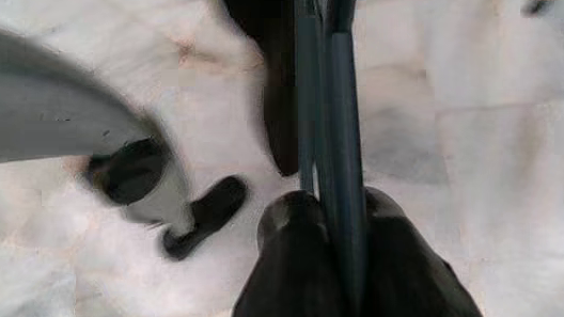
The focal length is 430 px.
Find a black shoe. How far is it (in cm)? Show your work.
Pixel: (228, 190)
Opposite edges: (164, 249), (244, 184)
Span in pixels = √((244 − 164)² + (249 − 184)²) = 103 px
True span ≈ 17.7 cm
Distance = focal length × true span / span in pixels = 430 × 17.7 / 103 = 73.9 cm
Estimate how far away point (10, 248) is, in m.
0.803
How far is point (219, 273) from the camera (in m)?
0.724
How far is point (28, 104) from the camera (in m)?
0.271
